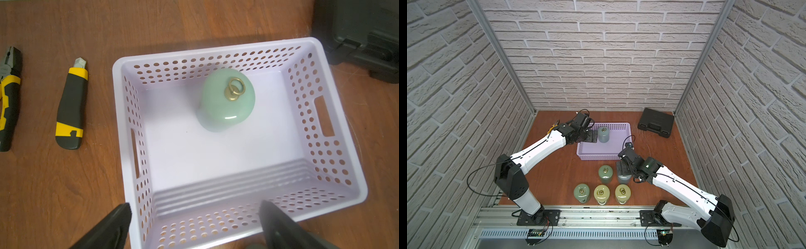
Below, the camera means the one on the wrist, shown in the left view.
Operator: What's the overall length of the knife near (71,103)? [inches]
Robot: around 6in
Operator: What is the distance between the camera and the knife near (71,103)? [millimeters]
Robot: around 248mm
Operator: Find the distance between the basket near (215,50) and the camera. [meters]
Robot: around 0.22m
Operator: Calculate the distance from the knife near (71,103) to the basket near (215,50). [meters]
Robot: around 0.26m
